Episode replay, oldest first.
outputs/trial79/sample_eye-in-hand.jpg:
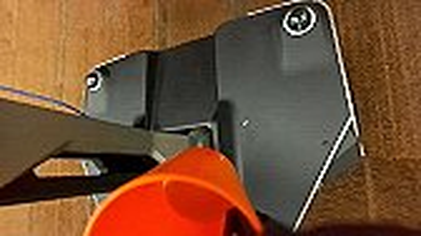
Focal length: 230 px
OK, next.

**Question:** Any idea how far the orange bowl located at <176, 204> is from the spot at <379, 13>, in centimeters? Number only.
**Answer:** 75.7

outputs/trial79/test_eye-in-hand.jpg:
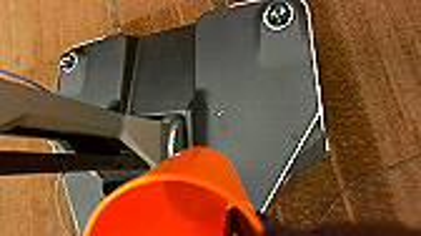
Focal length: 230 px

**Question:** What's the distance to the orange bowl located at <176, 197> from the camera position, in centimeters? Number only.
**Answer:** 16.0

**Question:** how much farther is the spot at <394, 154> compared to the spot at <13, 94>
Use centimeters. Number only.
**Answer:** 36.0

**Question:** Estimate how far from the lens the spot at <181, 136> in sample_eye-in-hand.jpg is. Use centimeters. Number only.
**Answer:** 37.4

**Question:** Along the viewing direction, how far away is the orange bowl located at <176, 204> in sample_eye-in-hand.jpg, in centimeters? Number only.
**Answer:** 17.1

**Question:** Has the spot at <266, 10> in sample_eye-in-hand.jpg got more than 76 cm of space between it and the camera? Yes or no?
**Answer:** No

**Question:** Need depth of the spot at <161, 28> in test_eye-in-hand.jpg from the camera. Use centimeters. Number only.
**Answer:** 85.1

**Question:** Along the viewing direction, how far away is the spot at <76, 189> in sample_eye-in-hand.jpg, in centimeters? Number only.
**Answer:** 26.8

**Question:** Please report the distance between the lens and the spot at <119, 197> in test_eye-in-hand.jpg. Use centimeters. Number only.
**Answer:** 11.6

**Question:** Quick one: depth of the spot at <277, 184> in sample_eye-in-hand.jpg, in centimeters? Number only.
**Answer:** 40.6

